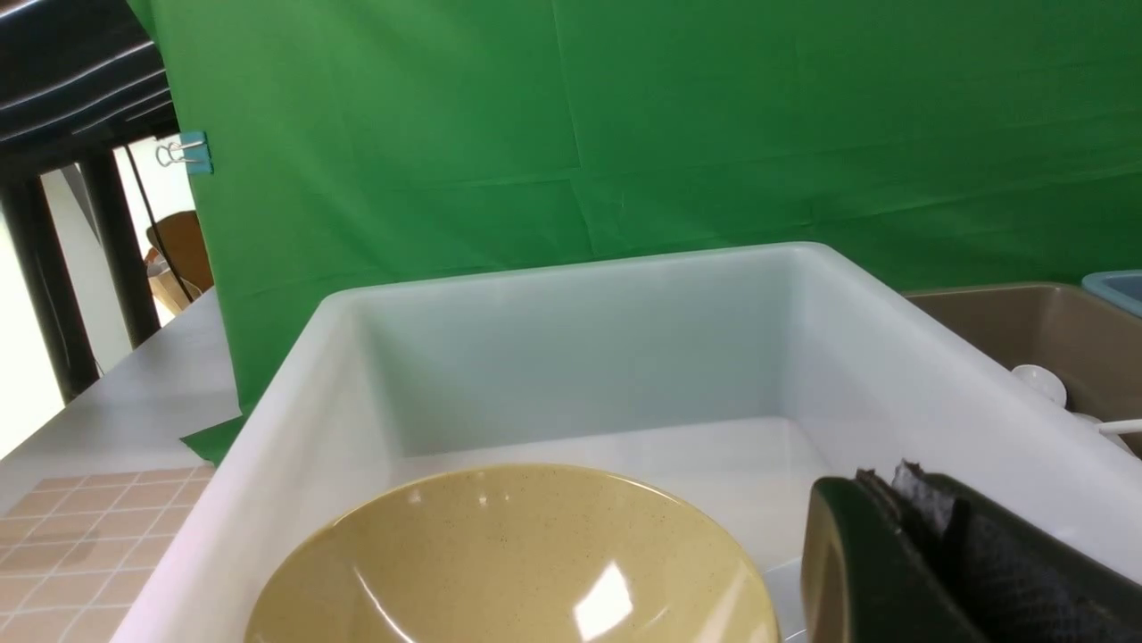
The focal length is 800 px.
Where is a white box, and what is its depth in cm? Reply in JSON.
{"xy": [571, 275], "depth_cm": 63.9}
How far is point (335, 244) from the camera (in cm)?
67.6
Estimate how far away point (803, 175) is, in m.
0.66
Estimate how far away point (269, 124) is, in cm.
64.4
